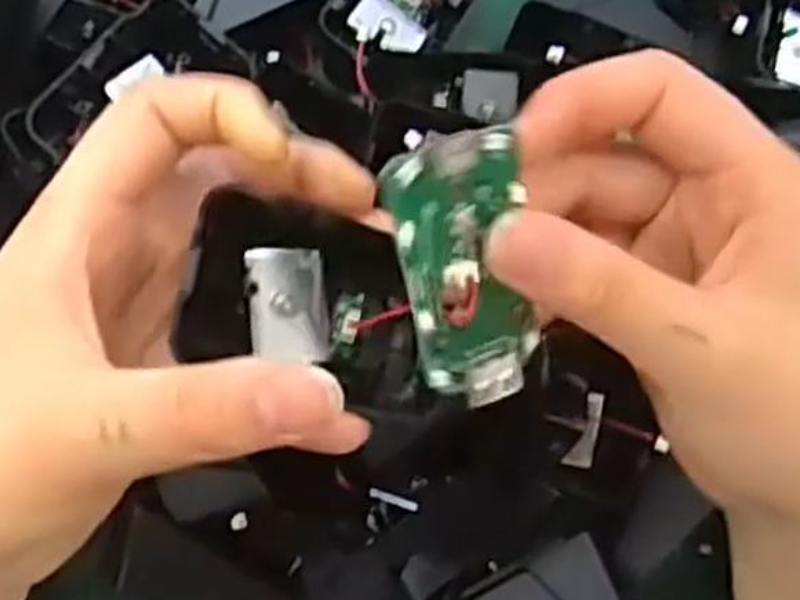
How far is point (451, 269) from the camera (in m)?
0.223
